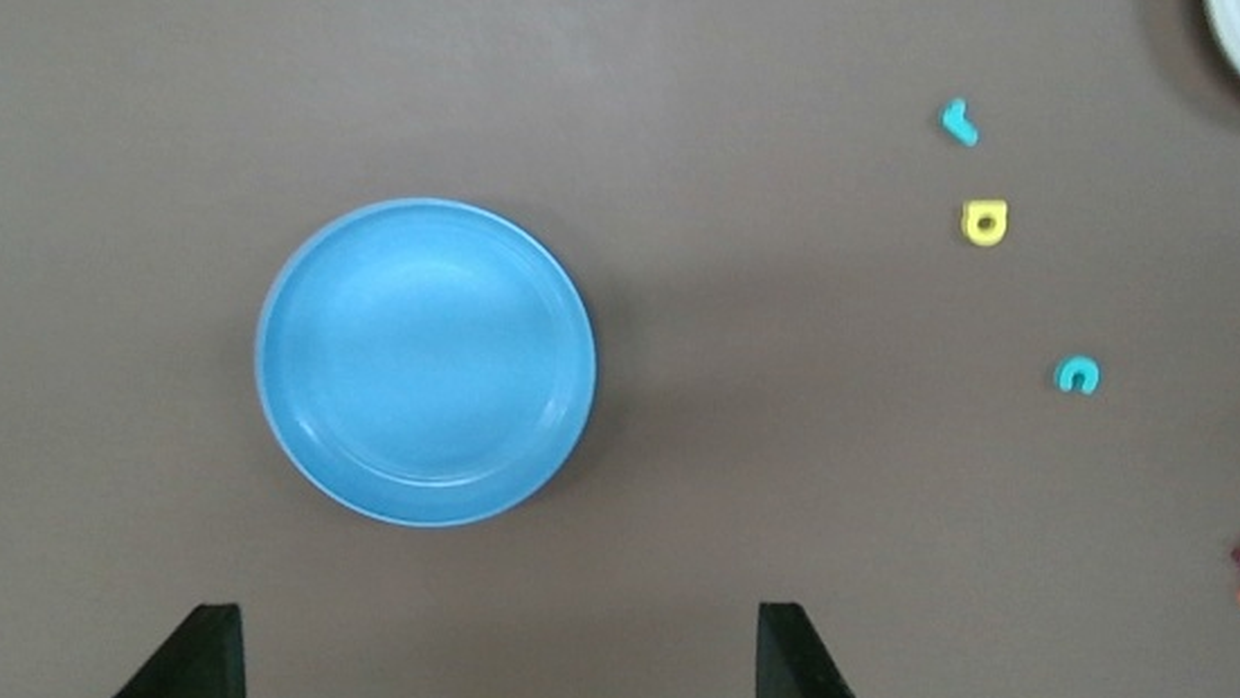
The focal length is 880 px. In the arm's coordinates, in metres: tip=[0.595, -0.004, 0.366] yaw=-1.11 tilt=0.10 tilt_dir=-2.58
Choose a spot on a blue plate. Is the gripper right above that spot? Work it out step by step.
Blue plate: at (424, 338)
Going straight down, the gripper lands at: (534, 282)
Error right in the picture ~ -0.069 m
Error up in the picture ~ -0.033 m
Picture right, in the arm's axes = (cos(yaw), sin(yaw)) = (cos(-1.11), sin(-1.11)) = (0.445, -0.896)
Picture up, in the arm's axes = (-sin(yaw), cos(yaw)) = (0.896, 0.445)
Move = error right * picture right + error up * picture up = -0.069 * (0.445, -0.896) + (-0.033) * (0.896, 0.445) = (-0.060, 0.047) m
Goal = tip + move = (0.595, -0.004) + (-0.060, 0.047) = (0.535, 0.043) m
Length of the move = sqrt((-0.060)**2 + 0.047**2) = 0.076 m
Lined up (within 0.02 m)? 0.076 >= 0.02, so no
